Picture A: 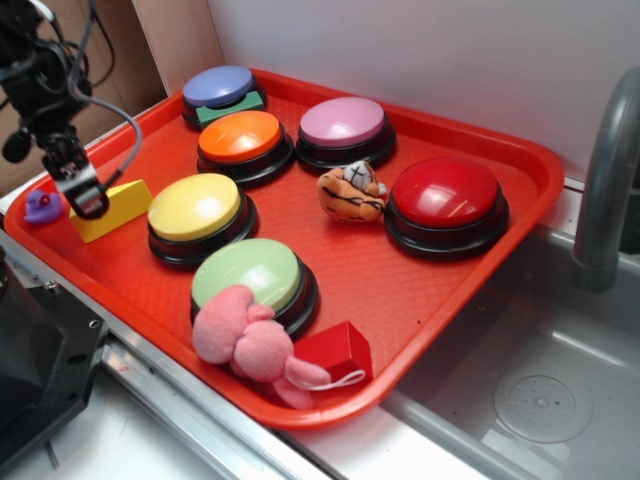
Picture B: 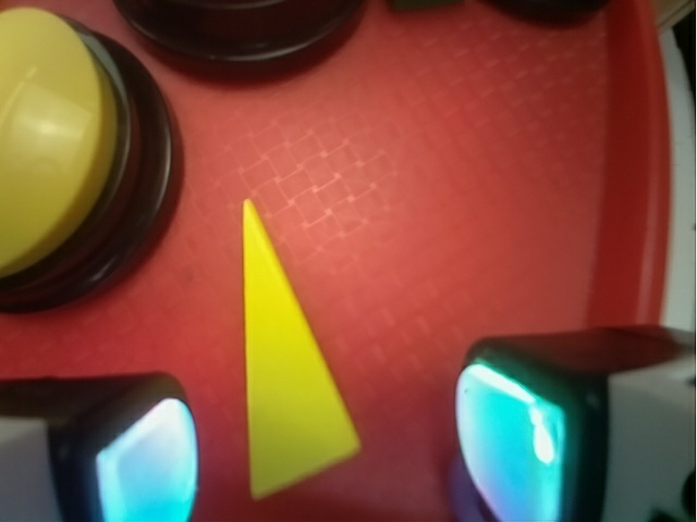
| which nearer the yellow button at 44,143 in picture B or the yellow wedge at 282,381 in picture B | the yellow button |
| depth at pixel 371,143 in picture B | 0.11 m |
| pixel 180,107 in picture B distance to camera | 0.11 m |
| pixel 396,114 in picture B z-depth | 0.12 m |
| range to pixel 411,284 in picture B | 0.11 m |
